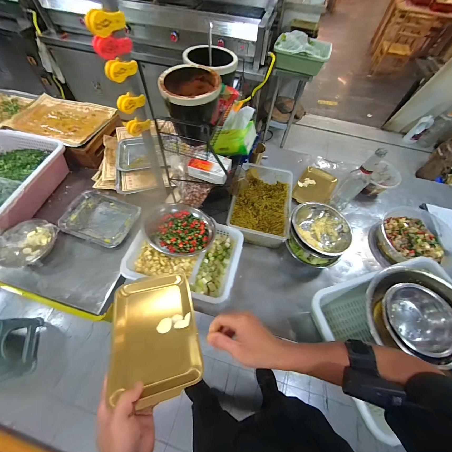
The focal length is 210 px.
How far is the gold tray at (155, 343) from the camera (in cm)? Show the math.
Edge pixels: (152, 277), (152, 407)
Physical size: about 23.7 cm
Size in pixels = 407 - 277 = 130 px
Depth = focal length * physical size / size in pixels = 210 * 23.7 / 130 = 38.3 cm
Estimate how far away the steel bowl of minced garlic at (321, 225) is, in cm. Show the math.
Edge pixels: (292, 228), (350, 228)
Physical size: about 18.2 cm
Size in pixels = 350 - 292 = 58 px
Depth = focal length * physical size / size in pixels = 210 * 18.2 / 58 = 65.9 cm
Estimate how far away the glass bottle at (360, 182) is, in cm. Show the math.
Edge pixels: (386, 149), (331, 206)
Physical size: about 27.3 cm
Size in pixels = sqrt((386 - 331)^2 + (206 - 149)^2) = 79 px
Depth = focal length * physical size / size in pixels = 210 * 27.3 / 79 = 72.6 cm
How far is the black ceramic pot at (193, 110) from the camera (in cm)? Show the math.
Edge pixels: (191, 65), (191, 145)
Physical size: about 18.7 cm
Size in pixels = 145 - 65 = 80 px
Depth = focal length * physical size / size in pixels = 210 * 18.7 / 80 = 49.1 cm
